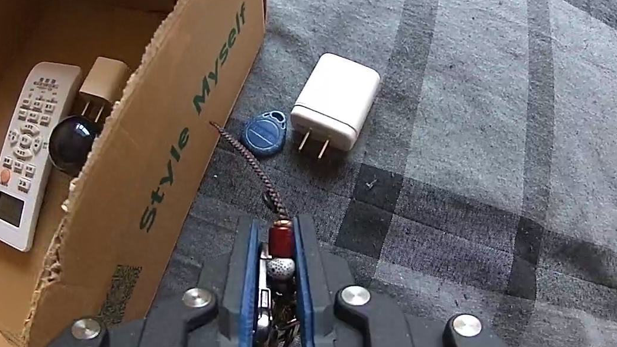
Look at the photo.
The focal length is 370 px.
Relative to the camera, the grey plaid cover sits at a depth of 21 cm.
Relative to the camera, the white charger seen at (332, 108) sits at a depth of 21 cm.
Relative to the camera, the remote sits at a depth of 22 cm.
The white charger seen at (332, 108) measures 4 cm across.
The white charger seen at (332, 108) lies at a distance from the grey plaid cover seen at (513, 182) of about 14 cm.
